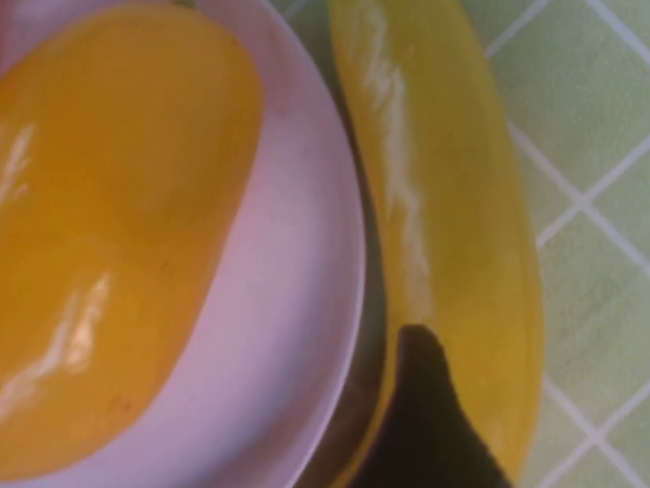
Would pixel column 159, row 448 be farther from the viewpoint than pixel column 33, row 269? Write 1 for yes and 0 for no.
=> 1
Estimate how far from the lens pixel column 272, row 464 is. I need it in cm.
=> About 19.4 centimeters.
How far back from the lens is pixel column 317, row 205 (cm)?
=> About 20.4 centimeters.
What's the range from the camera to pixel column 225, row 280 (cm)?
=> About 21.1 centimeters.
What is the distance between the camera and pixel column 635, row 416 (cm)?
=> About 19.8 centimeters.
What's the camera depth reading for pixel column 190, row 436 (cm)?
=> About 20.5 centimeters.
